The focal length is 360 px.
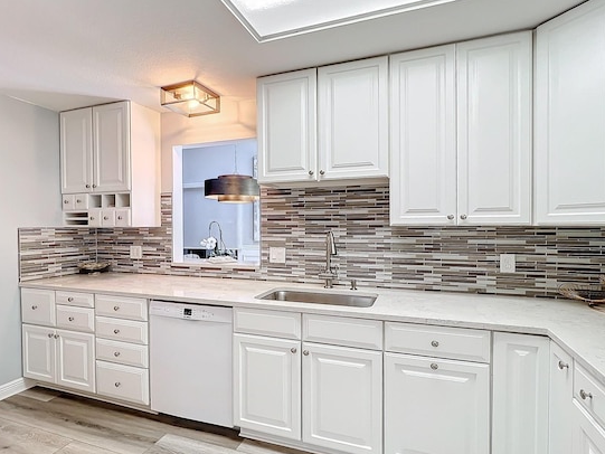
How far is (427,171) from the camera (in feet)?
6.53

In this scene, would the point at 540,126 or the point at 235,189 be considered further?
the point at 235,189

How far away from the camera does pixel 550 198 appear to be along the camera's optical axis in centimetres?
172

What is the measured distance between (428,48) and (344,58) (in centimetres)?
47

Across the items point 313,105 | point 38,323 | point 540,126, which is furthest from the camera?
point 38,323

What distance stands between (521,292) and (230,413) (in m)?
1.86

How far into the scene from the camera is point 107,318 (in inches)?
95.9

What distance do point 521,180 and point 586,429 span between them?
3.67 ft

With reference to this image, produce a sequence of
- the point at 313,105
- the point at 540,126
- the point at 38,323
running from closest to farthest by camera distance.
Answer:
the point at 540,126 < the point at 313,105 < the point at 38,323

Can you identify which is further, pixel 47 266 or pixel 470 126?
pixel 47 266

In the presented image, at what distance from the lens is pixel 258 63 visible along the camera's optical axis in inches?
85.3

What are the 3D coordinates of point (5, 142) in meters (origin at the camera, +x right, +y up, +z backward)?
(-2.22, 0.63, -2.68)

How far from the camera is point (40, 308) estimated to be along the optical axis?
269 cm

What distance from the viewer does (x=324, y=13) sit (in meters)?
1.76

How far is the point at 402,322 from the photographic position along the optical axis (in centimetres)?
174

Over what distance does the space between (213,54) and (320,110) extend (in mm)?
692

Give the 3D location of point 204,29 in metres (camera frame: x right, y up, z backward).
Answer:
(-0.49, 0.98, -1.79)

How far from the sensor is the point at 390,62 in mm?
2045

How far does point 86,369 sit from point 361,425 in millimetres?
1952

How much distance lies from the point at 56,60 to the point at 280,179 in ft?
4.85

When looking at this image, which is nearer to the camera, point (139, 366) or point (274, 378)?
point (274, 378)

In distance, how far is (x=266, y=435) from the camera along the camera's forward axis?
206 cm

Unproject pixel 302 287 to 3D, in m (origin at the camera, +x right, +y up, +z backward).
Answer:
(0.00, -0.42, -2.48)
